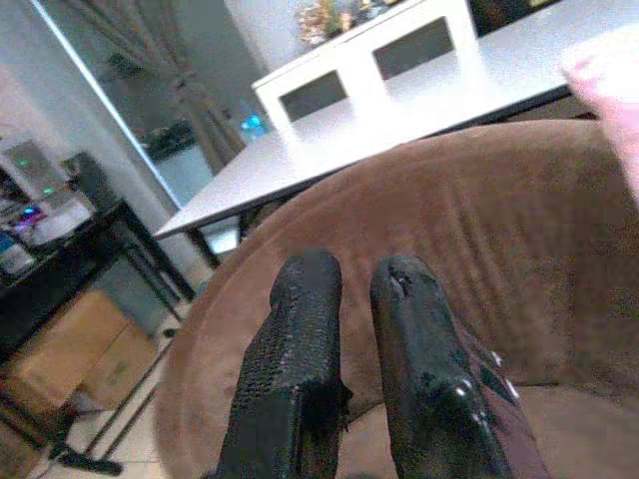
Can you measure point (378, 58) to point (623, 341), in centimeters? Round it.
About 107 cm, straight-line.
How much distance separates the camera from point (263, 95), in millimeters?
Its depth is about 1410 mm.
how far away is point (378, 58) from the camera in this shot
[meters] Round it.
That's 1.27 m.
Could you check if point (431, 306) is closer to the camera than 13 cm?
yep
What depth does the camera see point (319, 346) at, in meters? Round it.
Looks like 0.07 m.
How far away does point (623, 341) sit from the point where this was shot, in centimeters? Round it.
Around 47 cm.
